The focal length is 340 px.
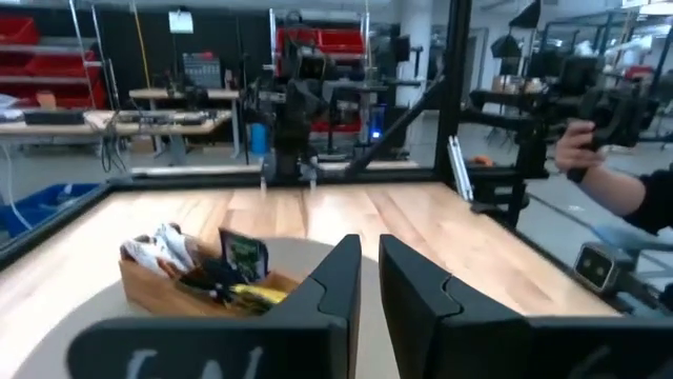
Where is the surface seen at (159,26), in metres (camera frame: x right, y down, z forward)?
(-2.035, -1.870, 3.811)

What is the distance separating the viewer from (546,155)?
822 millimetres

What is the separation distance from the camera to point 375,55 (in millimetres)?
3912

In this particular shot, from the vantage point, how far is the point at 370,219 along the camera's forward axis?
59.9cm

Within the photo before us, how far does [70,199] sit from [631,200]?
3.137 meters

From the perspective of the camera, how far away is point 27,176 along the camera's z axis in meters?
2.972

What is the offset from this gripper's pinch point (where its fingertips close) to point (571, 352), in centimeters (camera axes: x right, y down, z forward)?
(1.4, -0.2, -7.4)

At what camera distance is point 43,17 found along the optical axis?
358.4 cm

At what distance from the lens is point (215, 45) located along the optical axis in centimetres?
391.9

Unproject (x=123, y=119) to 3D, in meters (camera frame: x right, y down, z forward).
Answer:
(-1.224, -0.413, 1.915)

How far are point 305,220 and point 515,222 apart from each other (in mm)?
561

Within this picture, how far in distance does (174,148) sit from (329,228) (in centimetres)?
196.0

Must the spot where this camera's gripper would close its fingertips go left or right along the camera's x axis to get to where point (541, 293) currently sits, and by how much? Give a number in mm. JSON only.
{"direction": "right", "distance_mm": 232}

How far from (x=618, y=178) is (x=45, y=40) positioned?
4994mm

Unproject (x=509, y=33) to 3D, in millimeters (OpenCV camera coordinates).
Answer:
(2126, -1988, 4217)

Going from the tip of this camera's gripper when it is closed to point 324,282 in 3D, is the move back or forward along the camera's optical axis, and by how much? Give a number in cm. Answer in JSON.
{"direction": "back", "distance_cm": 3.7}

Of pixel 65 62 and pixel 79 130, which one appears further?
pixel 65 62

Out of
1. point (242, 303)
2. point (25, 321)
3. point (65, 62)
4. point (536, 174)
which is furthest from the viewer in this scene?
point (65, 62)

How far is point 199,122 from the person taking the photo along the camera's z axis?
1938 mm

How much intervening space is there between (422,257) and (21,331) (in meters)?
0.432

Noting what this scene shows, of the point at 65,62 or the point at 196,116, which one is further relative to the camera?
the point at 65,62

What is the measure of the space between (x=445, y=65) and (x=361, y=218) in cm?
38.4

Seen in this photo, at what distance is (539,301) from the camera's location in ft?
1.278

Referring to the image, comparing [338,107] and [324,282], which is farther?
[338,107]

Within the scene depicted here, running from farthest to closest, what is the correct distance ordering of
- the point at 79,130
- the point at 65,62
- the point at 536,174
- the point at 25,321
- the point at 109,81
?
the point at 109,81 → the point at 65,62 → the point at 79,130 → the point at 536,174 → the point at 25,321

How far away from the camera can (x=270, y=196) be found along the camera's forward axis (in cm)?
69.8

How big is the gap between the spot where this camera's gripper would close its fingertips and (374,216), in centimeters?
50.8
